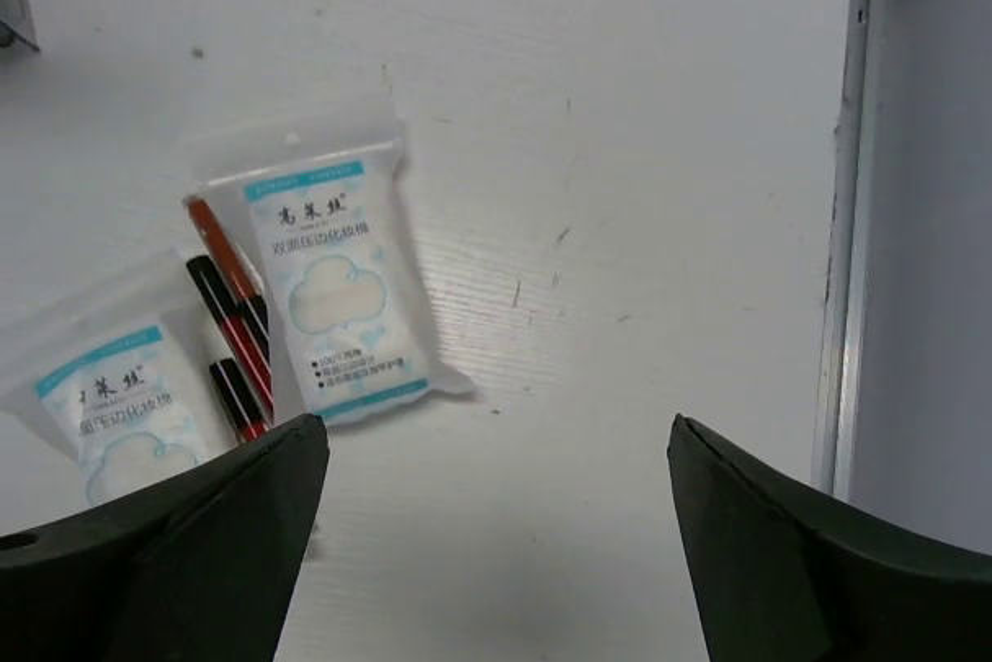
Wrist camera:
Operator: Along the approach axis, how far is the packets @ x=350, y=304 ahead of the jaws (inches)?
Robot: 5.5 in
